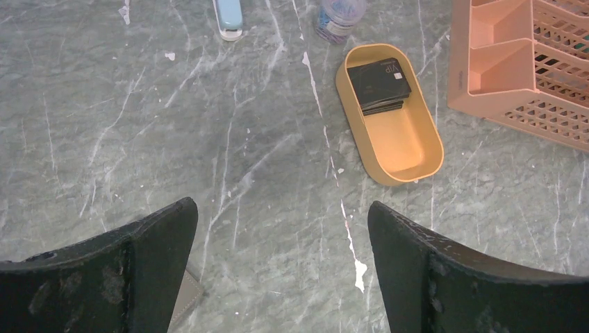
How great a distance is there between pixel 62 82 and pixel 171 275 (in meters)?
0.34

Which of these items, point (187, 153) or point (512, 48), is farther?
point (512, 48)

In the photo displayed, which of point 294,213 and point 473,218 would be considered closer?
point 294,213

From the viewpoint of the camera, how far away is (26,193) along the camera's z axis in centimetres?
30.3

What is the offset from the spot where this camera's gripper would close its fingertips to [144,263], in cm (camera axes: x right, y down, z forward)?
(-4.2, 1.3, -5.2)

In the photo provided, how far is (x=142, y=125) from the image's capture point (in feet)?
1.14

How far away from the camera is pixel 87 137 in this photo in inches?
12.96

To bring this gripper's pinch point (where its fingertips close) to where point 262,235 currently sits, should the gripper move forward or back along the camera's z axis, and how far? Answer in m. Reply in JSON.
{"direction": "forward", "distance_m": 0.200}

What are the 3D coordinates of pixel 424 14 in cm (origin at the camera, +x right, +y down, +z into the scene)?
(21.9, -25.9, 49.8)

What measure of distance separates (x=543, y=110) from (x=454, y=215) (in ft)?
0.66

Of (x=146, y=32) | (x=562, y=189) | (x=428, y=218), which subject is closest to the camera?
(x=146, y=32)

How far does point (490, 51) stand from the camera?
0.45 meters

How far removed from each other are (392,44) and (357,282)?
357 millimetres

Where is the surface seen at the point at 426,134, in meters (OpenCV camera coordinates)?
(0.181, -0.046, 0.409)

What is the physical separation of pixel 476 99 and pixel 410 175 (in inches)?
6.15

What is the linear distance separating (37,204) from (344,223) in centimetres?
33.6

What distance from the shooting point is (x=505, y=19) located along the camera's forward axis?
1.538 feet

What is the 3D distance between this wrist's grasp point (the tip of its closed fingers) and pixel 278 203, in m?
0.21

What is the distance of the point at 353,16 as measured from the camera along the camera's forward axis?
400 mm

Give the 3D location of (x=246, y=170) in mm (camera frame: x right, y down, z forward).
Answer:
(-57, 2, 363)

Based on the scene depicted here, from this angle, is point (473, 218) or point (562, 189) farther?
point (562, 189)

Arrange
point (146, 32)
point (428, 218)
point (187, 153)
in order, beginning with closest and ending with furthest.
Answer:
1. point (187, 153)
2. point (146, 32)
3. point (428, 218)

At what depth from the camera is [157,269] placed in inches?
4.17

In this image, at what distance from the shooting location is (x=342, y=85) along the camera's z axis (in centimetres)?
39.5

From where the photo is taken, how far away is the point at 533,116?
1.458ft

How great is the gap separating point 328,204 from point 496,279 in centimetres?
32.4

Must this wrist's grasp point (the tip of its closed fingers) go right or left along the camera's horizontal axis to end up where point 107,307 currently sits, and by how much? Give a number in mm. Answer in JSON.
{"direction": "left", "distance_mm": 43}
